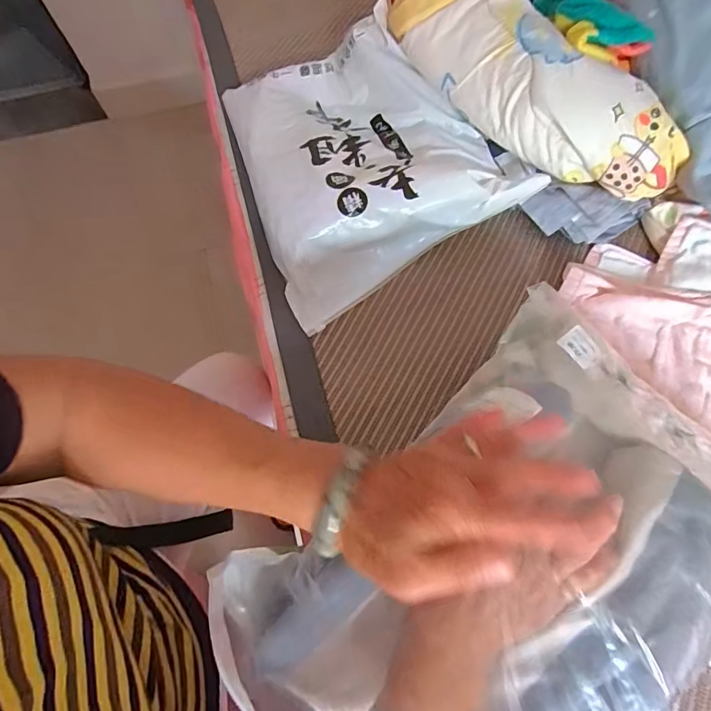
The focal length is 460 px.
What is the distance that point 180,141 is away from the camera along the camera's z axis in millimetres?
1511

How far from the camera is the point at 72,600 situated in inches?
10.10

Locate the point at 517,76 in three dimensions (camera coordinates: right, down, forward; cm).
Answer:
(18.4, -31.7, 48.6)

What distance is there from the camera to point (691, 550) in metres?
0.32

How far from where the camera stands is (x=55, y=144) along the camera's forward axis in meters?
1.50

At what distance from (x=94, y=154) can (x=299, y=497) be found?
5.566 feet

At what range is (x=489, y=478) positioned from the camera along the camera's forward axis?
0.27 metres

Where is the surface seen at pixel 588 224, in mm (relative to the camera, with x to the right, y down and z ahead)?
(286, -162, 539)

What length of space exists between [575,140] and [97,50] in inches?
55.35

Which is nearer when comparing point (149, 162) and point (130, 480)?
point (130, 480)

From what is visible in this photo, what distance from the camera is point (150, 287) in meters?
1.89

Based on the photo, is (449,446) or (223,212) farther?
(223,212)

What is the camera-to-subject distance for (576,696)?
0.30 meters

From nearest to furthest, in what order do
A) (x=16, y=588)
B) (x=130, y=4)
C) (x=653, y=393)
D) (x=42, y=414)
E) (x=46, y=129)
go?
(x=16, y=588) → (x=42, y=414) → (x=653, y=393) → (x=130, y=4) → (x=46, y=129)

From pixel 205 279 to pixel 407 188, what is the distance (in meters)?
1.52

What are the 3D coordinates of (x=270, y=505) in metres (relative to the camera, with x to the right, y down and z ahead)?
(-0.051, 0.091, 0.293)

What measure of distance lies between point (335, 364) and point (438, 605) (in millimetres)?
287

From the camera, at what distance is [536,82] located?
481 millimetres

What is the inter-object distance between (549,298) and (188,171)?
1513 mm

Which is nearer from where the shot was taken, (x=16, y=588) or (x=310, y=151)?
(x=16, y=588)

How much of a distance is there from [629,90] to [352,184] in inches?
12.58

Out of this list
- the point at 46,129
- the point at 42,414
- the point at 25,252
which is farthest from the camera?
the point at 25,252

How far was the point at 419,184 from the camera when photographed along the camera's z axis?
511 mm
